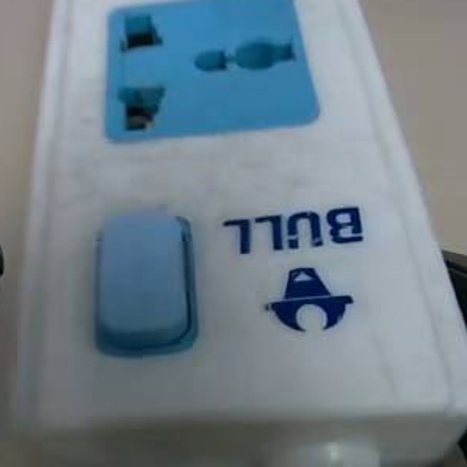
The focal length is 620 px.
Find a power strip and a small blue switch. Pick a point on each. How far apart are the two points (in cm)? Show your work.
Power strip: at (242, 314), depth ≈ 7.5 cm
Small blue switch: at (144, 293), depth ≈ 7.5 cm
Gap in the image plane ≈ 1.2 cm
Depth gap = 7.5 - 7.5 = 0.0 cm
Distance = sqrt(gap in the image plane^2 + depth gap^2) = sqrt(1.2^2 + 0.0^2) = 1.2 cm
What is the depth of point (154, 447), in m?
0.074
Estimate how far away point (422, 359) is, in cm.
6.8
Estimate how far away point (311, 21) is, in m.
0.101
